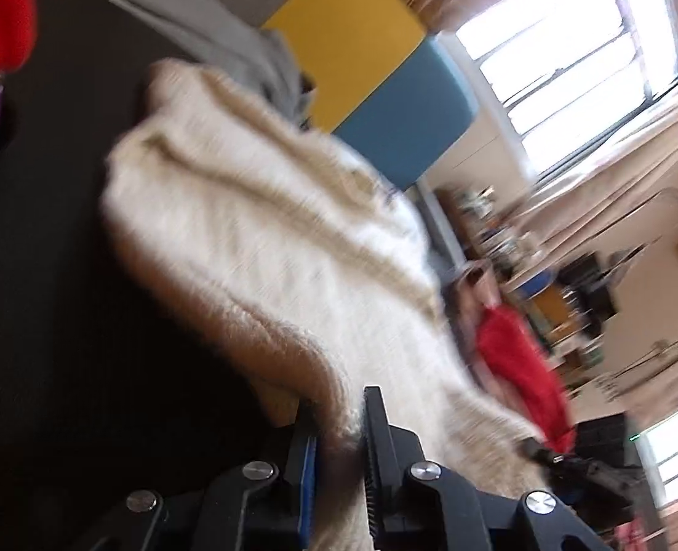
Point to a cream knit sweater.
x=287, y=260
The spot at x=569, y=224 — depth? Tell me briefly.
The depth is 64.7 inches.
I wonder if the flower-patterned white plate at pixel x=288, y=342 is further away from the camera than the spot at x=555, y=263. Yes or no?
I can't see the flower-patterned white plate here.
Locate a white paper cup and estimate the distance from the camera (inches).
There isn't a white paper cup in this view.
